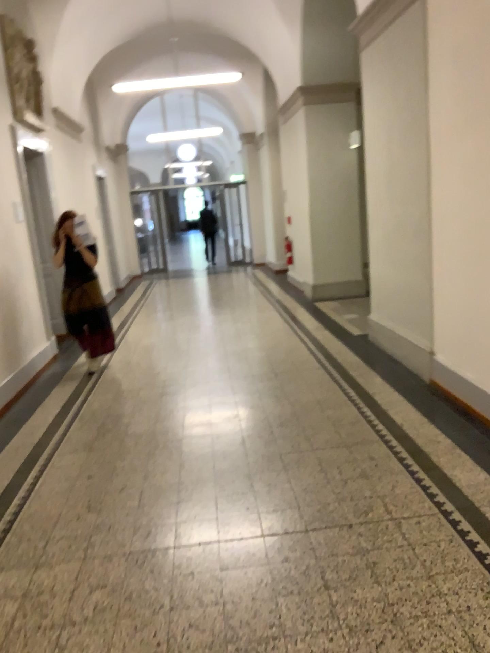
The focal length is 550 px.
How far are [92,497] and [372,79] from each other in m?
3.91

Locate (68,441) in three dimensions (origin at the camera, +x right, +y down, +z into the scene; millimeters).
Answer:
(-1227, 809, 3812)

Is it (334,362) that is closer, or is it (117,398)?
(117,398)

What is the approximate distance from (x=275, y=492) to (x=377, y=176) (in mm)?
3160

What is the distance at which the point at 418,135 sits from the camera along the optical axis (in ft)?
13.2

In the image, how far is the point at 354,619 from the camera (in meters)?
1.95

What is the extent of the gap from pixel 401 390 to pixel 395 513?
5.47 feet

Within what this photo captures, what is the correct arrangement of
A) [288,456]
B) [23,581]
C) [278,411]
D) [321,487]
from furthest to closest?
[278,411] → [288,456] → [321,487] → [23,581]

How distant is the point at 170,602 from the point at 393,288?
3.45 m

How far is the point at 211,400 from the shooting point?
4363 mm

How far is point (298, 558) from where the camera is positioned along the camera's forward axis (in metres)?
2.31

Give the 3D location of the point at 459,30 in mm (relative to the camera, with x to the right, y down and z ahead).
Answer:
(1321, -1821, 3408)

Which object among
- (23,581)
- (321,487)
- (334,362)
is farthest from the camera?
(334,362)

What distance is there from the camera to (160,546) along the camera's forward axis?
98.0 inches

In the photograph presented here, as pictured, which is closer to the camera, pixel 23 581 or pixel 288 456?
pixel 23 581

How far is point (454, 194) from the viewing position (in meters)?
3.59

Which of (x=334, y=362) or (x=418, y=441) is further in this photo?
(x=334, y=362)

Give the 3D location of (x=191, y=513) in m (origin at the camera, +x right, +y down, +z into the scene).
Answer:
(-0.27, 0.94, 2.74)

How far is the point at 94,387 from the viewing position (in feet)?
16.4

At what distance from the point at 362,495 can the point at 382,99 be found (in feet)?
10.8

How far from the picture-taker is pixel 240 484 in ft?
9.78

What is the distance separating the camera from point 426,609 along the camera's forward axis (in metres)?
1.97

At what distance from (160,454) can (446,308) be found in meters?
2.18
